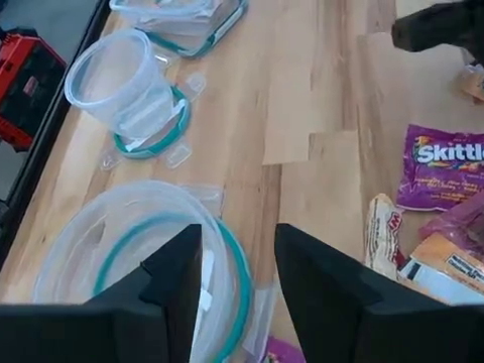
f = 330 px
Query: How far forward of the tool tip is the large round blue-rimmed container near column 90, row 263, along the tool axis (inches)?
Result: About 8.2in.
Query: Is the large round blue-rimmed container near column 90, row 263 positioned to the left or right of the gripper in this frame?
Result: Left.
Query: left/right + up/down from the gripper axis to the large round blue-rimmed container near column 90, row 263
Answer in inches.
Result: 5.7in to the left and 5.9in down.
